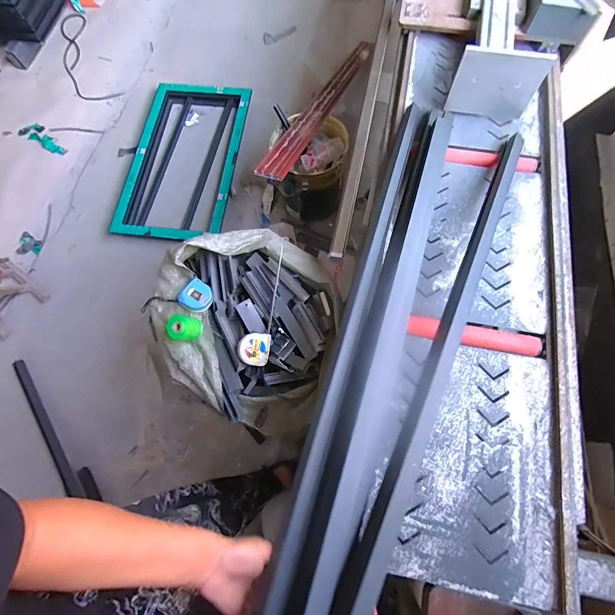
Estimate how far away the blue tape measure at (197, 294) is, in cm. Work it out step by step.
Edges: (184, 287), (210, 306)
Physical size ≈ 7.3 cm
Apparent size = √((210 − 184)² + (306 − 287)²) = 32 px
Focal length ≈ 360 px
Depth = focal length × physical size / apparent size = 360 × 7.3 / 32 = 82.1 cm
